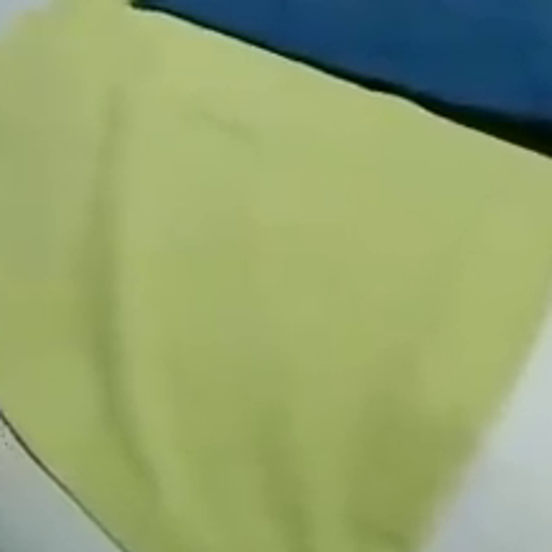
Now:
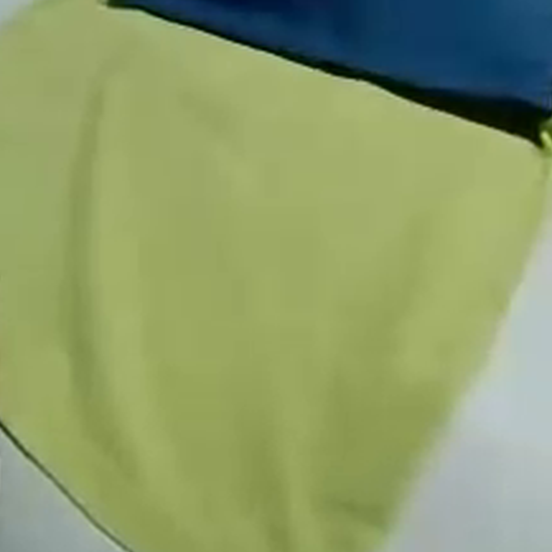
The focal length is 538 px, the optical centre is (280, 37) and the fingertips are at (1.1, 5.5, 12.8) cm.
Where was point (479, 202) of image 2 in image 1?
[510, 224]
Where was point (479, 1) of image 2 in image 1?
[512, 14]
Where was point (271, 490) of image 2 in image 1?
[293, 511]
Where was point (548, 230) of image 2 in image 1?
out of view
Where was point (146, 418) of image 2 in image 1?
[165, 433]
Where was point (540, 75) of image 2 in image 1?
out of view
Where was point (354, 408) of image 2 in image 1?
[379, 429]
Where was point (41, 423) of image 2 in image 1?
[57, 434]
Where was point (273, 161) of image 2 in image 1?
[302, 176]
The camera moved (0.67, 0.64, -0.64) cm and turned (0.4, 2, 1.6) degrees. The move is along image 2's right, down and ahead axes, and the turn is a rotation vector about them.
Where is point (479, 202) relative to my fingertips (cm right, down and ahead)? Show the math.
Match in image 1: (510, 224)
Lens distortion: too large to triangulate
Depth by eye ≈ 20.8 cm
Right of the camera ≈ 8.4 cm
Down from the camera ≈ 6.9 cm
From the fingertips = (right, down, depth) − fingertips = (8.4, 6.9, 20.8) − (1.1, 5.5, 12.8) = (7.3, 1.4, 8.0) cm
Between the fingers? no
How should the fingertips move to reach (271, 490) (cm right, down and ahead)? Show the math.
Match in image 1: (293, 511)
Lens distortion: too large to triangulate
Depth by eye ≈ 12.3 cm
Right of the camera ≈ -0.3 cm
Down from the camera ≈ 14.1 cm
From the fingertips = (right, down, depth) − fingertips = (-0.3, 14.1, 12.3) − (1.1, 5.5, 12.8) = (-1.4, 8.6, -0.5) cm
Between the fingers? no
